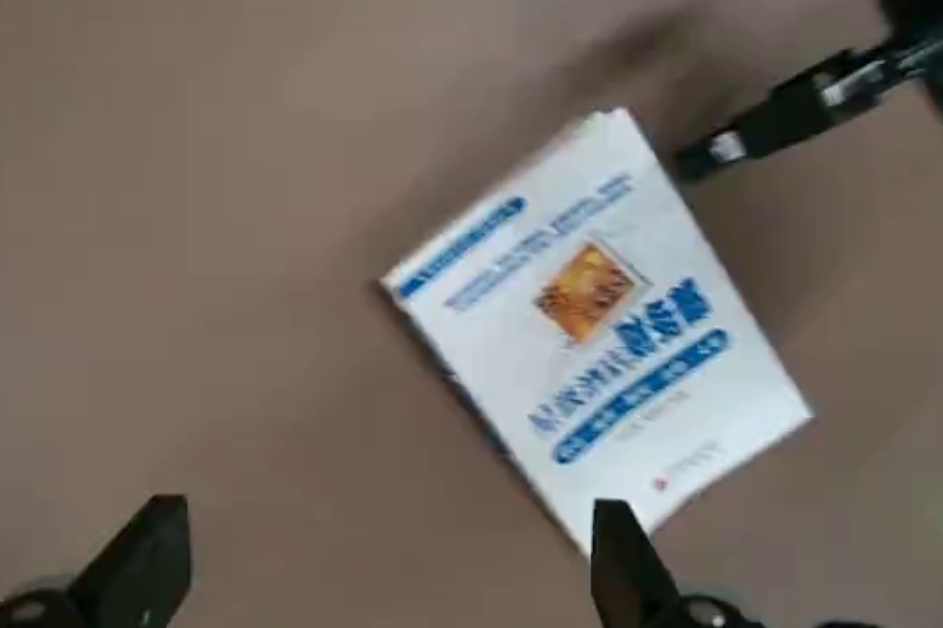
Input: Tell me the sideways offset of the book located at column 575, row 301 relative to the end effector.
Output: right: 3.6 in
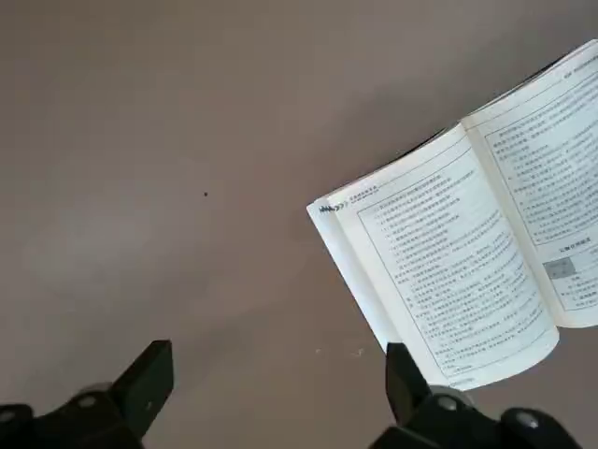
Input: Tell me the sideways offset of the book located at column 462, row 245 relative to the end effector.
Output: right: 5.9 in
